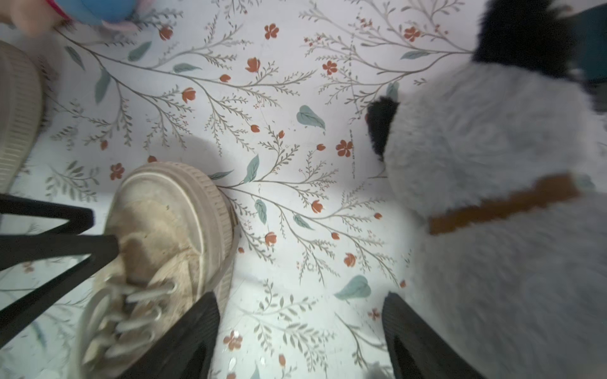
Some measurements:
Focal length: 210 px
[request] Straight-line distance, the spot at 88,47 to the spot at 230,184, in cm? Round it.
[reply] 22
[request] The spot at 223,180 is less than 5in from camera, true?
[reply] No
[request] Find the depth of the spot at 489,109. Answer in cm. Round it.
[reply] 12
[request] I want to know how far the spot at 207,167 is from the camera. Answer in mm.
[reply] 218
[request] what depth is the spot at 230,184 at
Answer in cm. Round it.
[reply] 21
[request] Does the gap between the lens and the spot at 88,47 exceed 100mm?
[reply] Yes
